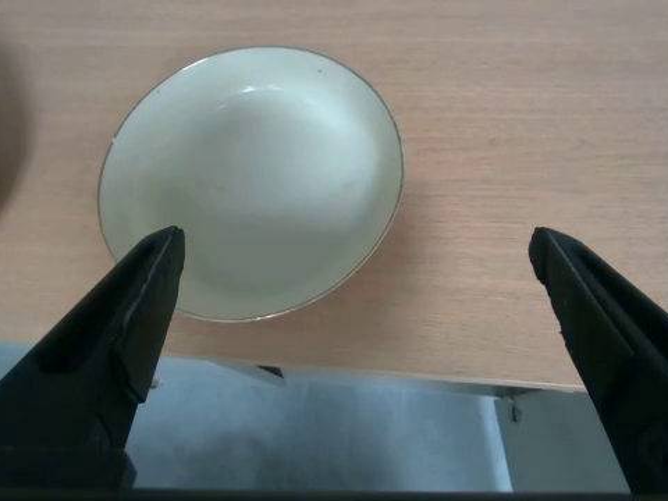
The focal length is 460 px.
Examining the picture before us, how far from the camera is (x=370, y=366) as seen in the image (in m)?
0.204

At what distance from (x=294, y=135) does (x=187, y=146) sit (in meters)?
0.058

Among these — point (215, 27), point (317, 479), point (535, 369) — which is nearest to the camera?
point (535, 369)

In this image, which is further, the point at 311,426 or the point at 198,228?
the point at 311,426

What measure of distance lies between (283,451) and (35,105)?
815 mm

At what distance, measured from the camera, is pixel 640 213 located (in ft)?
0.702

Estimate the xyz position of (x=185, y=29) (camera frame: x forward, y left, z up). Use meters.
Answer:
(0.275, 0.091, 0.135)

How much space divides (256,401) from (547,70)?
864 millimetres

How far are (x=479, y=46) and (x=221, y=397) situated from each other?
882mm

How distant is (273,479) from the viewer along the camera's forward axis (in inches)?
35.45

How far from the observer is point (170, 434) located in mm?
945

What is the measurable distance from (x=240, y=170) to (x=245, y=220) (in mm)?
29

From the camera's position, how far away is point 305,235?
0.725ft

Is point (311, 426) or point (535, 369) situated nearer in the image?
point (535, 369)

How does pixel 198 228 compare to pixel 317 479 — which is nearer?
pixel 198 228

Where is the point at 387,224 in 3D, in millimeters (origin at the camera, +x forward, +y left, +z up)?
(204, -24, 11)

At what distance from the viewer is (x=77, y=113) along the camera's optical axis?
0.869 ft

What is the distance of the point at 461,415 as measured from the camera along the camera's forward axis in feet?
2.975

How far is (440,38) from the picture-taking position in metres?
0.255

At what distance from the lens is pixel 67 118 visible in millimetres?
264

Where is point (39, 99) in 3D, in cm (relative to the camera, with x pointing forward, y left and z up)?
(27.3, 18.0, 9.2)

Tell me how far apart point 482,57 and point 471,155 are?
6.0 centimetres

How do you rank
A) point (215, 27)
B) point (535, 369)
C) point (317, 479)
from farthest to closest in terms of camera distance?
1. point (317, 479)
2. point (215, 27)
3. point (535, 369)
